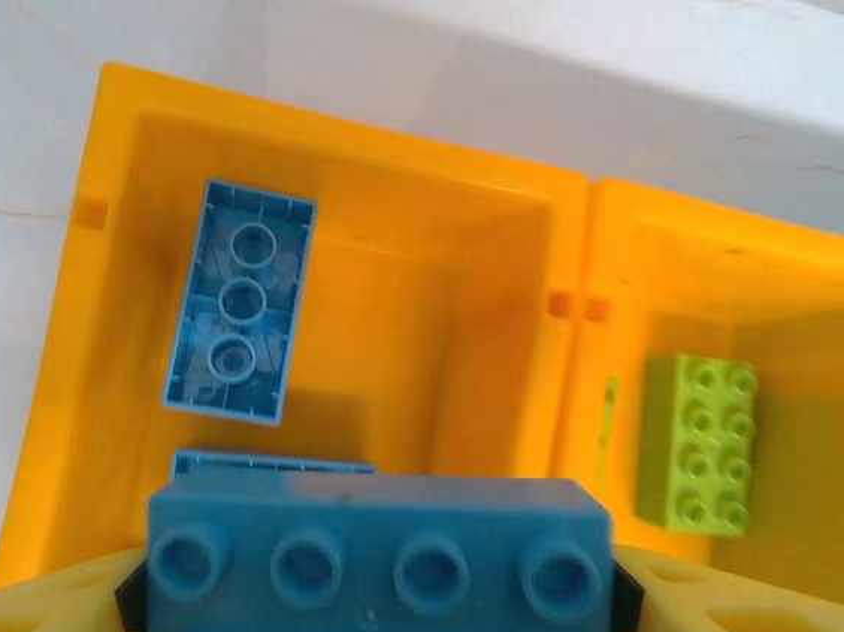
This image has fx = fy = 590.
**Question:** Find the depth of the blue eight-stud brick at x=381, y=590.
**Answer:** 0.077 m

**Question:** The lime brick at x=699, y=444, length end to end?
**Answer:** 0.064 m

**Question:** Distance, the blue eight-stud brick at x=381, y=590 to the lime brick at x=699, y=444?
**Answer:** 0.178 m

